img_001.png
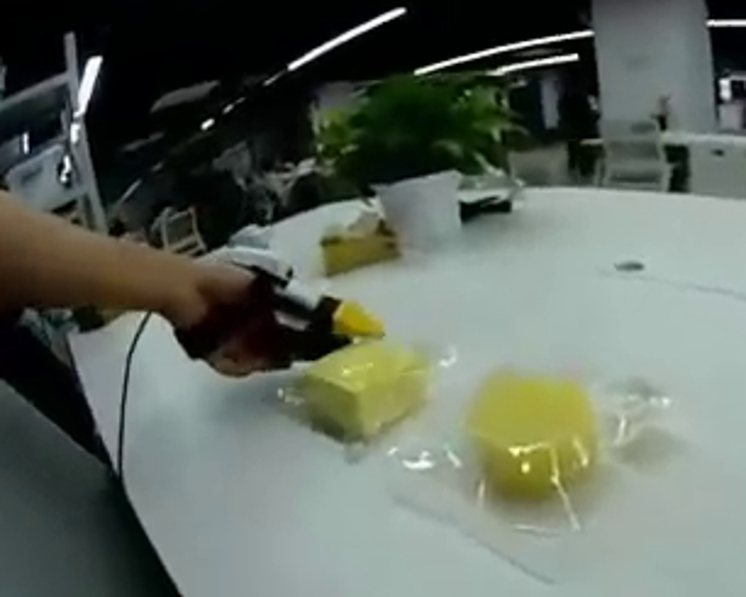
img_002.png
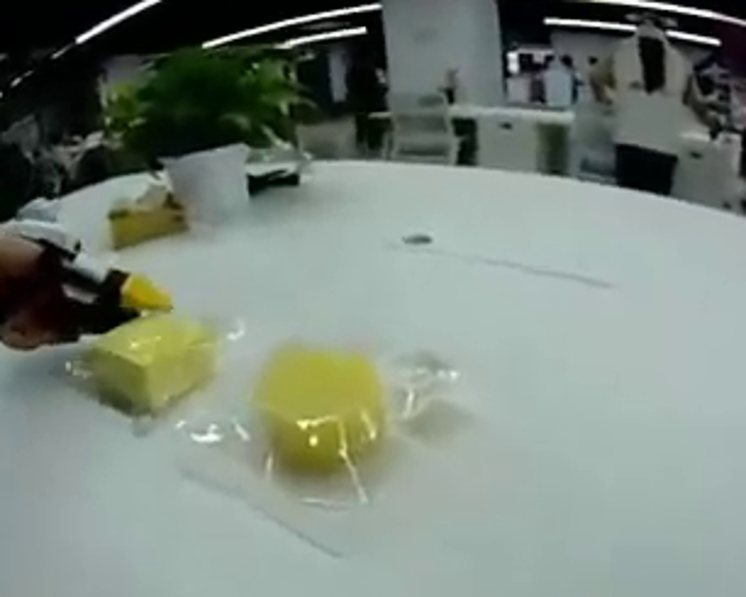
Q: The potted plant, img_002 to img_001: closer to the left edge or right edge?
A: right edge
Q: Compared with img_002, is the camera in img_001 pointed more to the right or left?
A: left
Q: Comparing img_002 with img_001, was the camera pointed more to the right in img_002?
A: yes
